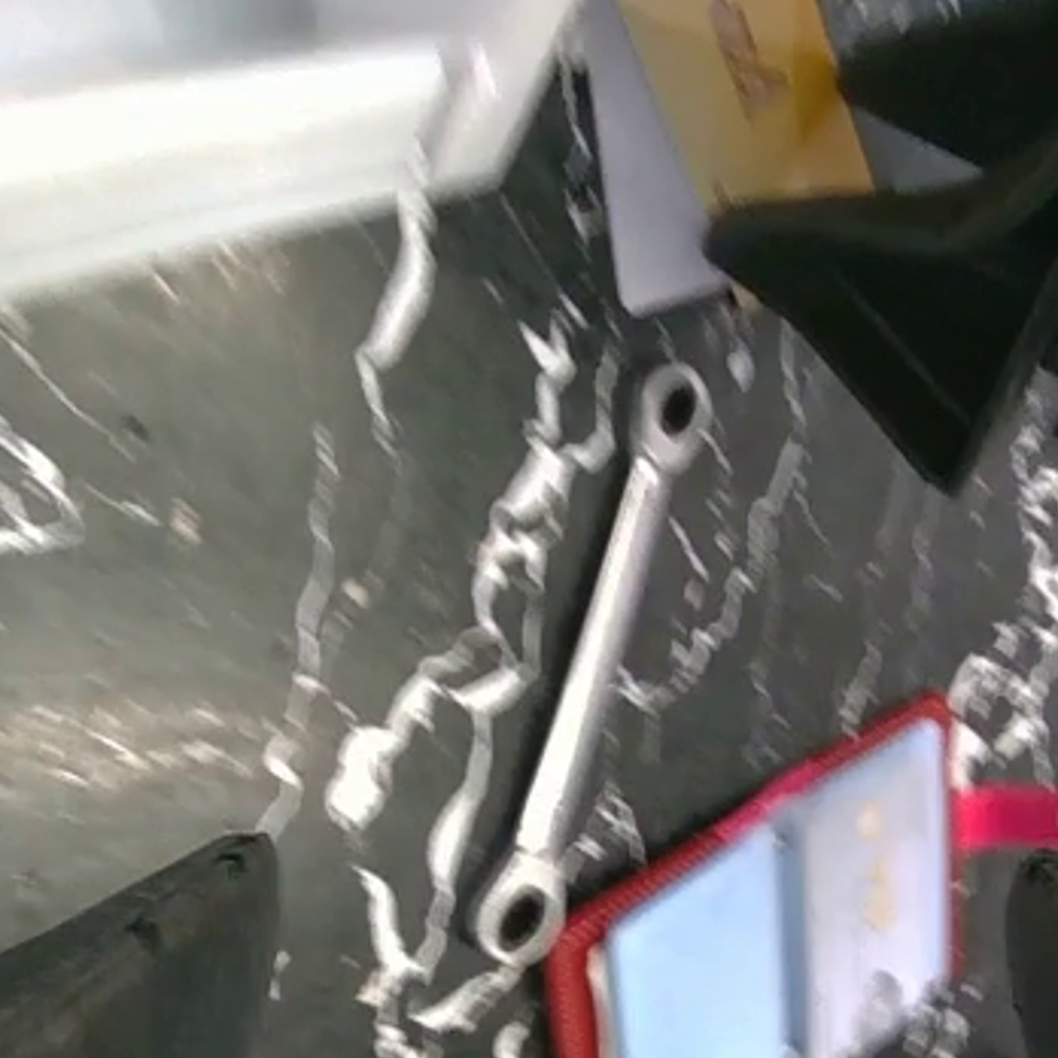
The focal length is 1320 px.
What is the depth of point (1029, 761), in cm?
45.2
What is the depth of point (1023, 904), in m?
0.14
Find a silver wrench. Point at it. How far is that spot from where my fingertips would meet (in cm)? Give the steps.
Where the fingertips would meet: at (636, 865), depth ≈ 14.9 cm
Silver wrench: at (524, 895), depth ≈ 30.5 cm
Forward = object depth - fingertip depth = 30.5 - 14.9 = 15.6 cm
Right of the fingertips ≈ -2.8 cm
Down from the fingertips ≈ 2.6 cm
Total distance = sqrt(forward^2 + right^2 + down^2) = sqrt(15.6^2 + (-2.8)^2 + 2.6^2) = 16.1 cm
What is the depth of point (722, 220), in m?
0.28
